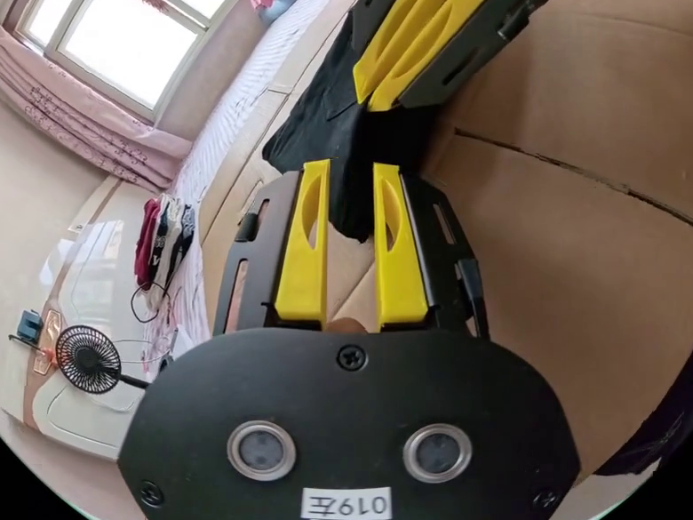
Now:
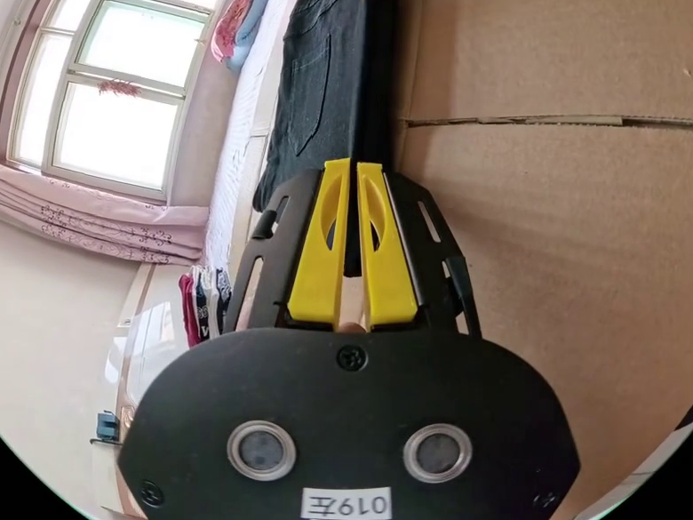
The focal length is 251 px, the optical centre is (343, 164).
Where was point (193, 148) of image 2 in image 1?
[198, 81]
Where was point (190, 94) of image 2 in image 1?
[214, 28]
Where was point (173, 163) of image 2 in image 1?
[174, 88]
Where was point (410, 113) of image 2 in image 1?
[461, 122]
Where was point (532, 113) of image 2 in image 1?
[565, 160]
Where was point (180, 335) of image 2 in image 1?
[125, 256]
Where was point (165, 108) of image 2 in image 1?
[185, 32]
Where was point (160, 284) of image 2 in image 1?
[120, 201]
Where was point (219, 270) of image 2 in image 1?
[188, 206]
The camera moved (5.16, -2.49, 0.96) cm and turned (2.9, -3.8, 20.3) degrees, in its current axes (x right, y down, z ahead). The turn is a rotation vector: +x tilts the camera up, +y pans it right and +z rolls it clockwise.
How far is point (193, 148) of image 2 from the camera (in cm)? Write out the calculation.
Same point in image 1: (198, 81)
Lens distortion: too large to triangulate
Estimated depth ≈ 226.2 cm
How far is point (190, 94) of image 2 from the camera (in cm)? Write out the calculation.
Same point in image 1: (214, 28)
Lens distortion: too large to triangulate
Estimated depth ≈ 222.1 cm
